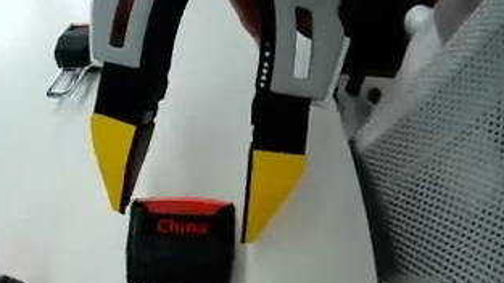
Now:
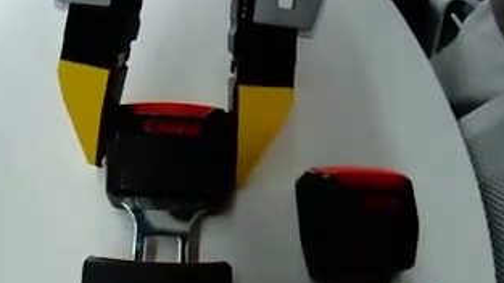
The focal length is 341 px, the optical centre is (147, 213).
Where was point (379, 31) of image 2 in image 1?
hidden
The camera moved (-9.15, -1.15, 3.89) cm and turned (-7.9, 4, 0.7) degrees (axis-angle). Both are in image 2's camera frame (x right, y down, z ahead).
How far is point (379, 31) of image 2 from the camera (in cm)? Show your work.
Match in image 1: hidden, so can't triangulate
Depth by eye: about 18.2 cm
